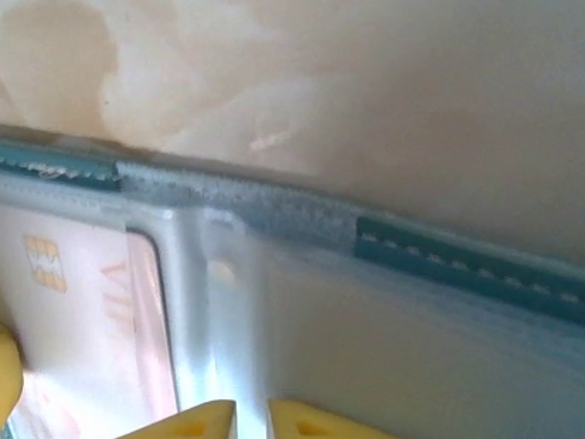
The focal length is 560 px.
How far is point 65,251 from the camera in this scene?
0.328 feet

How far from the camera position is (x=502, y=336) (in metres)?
0.073

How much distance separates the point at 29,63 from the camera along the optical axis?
0.092 meters

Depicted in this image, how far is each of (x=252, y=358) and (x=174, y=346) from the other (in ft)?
0.051

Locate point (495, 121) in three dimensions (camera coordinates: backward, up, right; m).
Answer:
(-0.068, 0.012, 0.024)

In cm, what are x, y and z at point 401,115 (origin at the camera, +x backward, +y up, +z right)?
(-7.1, 1.3, 1.4)

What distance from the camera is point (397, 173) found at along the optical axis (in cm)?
7.5

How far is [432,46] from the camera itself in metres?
0.066

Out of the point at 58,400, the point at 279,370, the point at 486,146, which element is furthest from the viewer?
the point at 58,400

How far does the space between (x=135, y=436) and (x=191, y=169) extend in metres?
0.041

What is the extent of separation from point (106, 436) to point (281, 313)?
6.1 cm

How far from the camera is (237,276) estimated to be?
0.289ft

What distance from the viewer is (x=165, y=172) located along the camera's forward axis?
0.289 feet

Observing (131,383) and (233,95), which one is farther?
(131,383)

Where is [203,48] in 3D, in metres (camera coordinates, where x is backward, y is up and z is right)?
(-0.078, 0.024, -0.013)

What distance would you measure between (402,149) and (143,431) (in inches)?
2.05

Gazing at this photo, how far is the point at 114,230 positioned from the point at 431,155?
5.3 centimetres

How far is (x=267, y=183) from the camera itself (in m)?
0.084

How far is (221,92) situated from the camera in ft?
0.262

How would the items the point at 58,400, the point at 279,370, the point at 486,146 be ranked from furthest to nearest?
the point at 58,400 → the point at 279,370 → the point at 486,146

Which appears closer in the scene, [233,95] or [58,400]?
[233,95]

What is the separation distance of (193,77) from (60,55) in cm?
2.6
